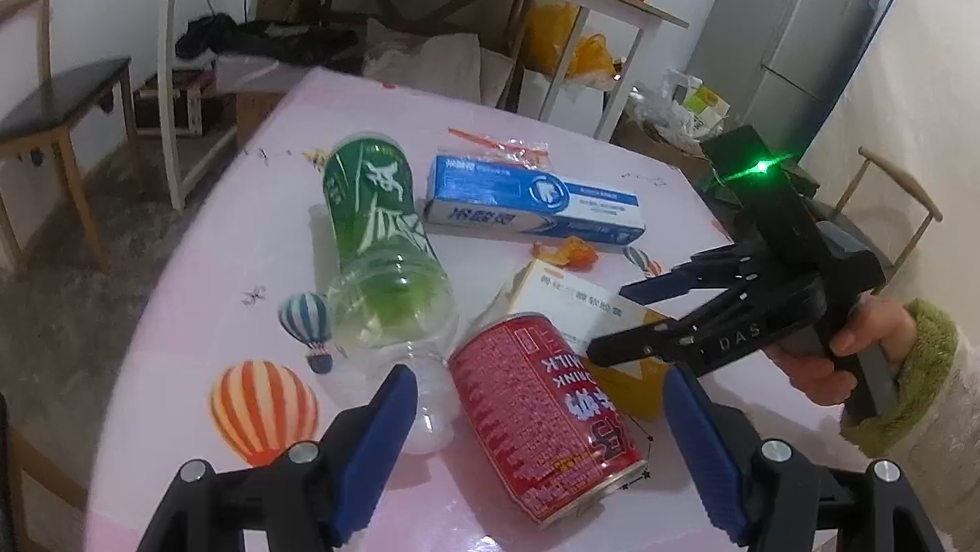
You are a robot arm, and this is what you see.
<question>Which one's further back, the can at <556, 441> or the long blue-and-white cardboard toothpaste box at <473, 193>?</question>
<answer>That's the long blue-and-white cardboard toothpaste box.</answer>
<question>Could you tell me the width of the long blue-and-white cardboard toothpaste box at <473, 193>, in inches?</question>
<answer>My estimate is 2 in.</answer>
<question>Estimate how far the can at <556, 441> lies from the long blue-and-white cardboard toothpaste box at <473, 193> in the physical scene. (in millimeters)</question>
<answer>223 mm</answer>
